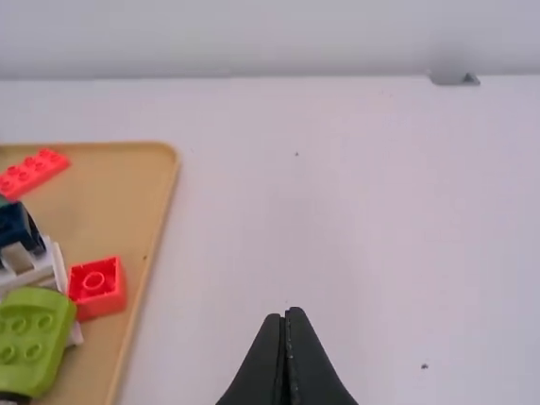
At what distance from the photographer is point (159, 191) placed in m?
0.335

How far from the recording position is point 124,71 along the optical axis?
1.729ft

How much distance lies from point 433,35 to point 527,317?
1.308ft

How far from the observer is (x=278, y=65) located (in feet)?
1.714

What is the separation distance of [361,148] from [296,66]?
0.667 feet

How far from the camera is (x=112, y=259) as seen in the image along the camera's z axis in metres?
0.256

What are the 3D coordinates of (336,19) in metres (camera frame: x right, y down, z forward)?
(0.088, -0.242, 0.479)

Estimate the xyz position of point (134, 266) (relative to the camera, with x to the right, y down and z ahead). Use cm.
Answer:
(-10.1, 4.8, 28.0)

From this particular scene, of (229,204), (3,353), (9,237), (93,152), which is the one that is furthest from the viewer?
(93,152)

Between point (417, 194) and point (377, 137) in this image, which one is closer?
point (417, 194)

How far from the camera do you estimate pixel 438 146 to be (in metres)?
0.386

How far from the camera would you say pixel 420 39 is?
1.624ft

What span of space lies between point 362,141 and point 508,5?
0.294 metres

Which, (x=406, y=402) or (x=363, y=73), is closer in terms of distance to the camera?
(x=406, y=402)

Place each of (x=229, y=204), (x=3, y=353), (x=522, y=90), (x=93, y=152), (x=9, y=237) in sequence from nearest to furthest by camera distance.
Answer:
(x=3, y=353), (x=9, y=237), (x=229, y=204), (x=93, y=152), (x=522, y=90)

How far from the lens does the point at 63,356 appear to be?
9.13 inches

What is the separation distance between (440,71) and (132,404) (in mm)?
548

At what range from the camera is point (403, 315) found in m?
0.249

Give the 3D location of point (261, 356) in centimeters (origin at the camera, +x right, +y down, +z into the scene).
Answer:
(-0.1, 2.8, 6.8)

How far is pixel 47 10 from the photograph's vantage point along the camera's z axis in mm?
473

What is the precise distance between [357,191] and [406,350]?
0.150 metres

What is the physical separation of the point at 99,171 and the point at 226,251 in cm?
16.2

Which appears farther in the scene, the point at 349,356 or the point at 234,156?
the point at 234,156
